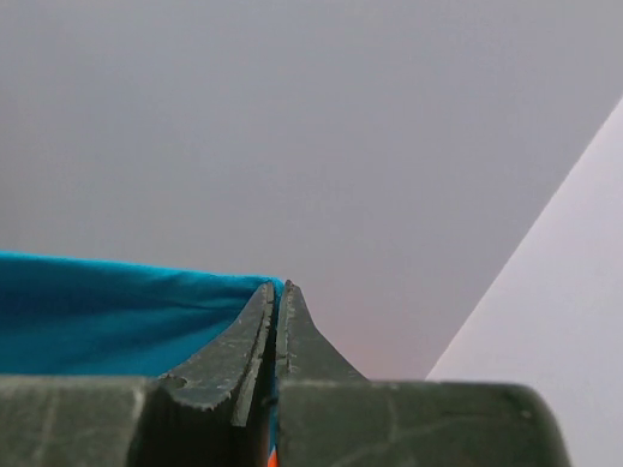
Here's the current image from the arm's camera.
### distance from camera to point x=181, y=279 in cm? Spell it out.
fourteen centimetres

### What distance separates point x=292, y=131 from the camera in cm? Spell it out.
seventy-seven centimetres

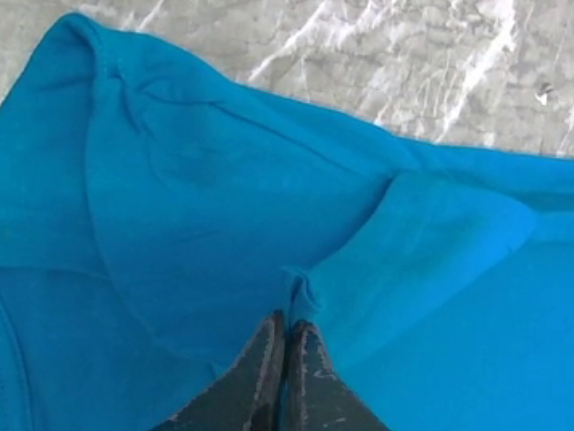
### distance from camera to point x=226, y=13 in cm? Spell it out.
twenty-seven centimetres

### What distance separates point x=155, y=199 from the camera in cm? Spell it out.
twenty-five centimetres

